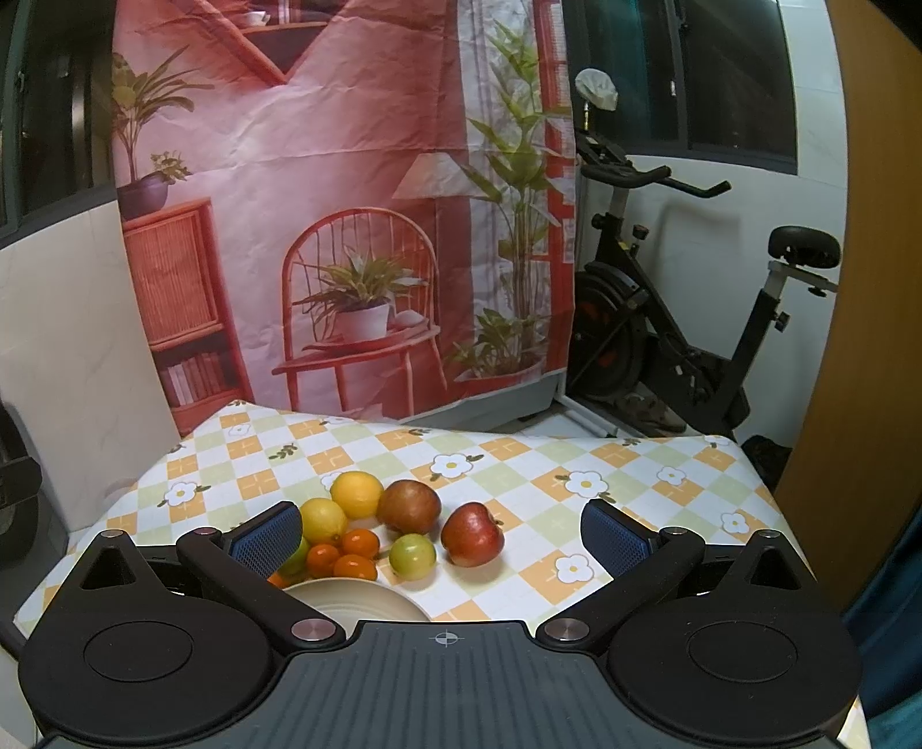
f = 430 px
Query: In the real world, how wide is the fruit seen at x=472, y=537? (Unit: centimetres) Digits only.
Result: 5.5
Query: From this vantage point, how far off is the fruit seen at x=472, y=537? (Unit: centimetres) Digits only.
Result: 39.7
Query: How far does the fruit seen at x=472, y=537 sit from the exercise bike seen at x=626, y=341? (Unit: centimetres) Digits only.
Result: 114.4
